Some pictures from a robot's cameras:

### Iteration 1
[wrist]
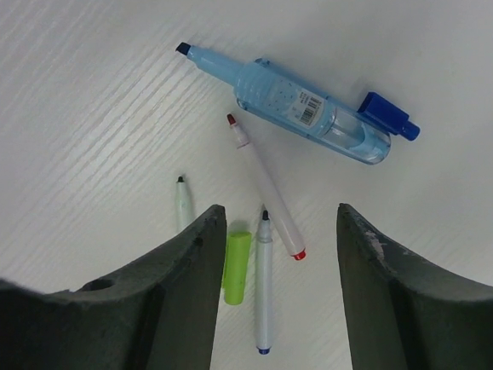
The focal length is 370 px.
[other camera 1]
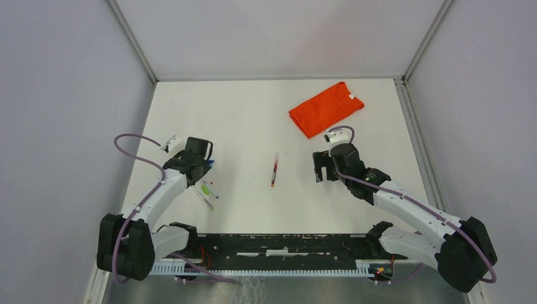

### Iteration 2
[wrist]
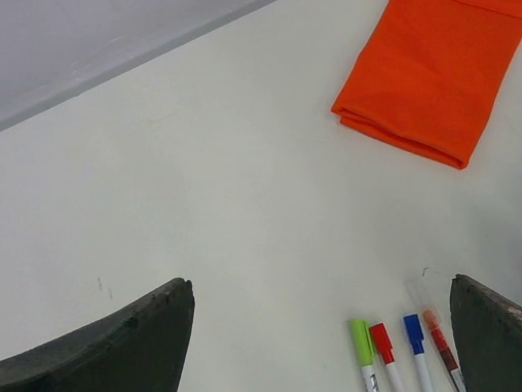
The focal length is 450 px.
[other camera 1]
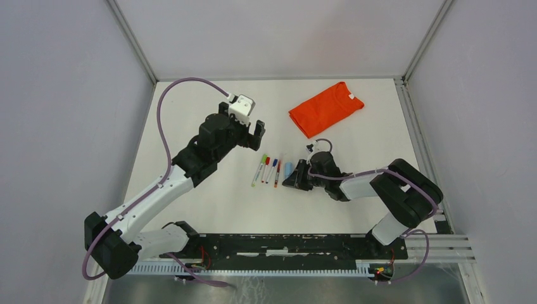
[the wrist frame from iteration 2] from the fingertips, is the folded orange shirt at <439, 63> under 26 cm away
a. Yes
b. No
b.
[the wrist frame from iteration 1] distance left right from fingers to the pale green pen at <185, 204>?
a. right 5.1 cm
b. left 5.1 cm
b.
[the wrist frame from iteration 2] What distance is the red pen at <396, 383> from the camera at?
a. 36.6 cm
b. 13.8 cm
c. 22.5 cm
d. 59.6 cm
a.
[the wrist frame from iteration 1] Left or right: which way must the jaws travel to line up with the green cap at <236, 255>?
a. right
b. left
b.
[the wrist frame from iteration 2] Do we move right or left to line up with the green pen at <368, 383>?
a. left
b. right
b.
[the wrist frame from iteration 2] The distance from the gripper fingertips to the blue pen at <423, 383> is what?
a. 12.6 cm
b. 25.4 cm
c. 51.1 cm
b.
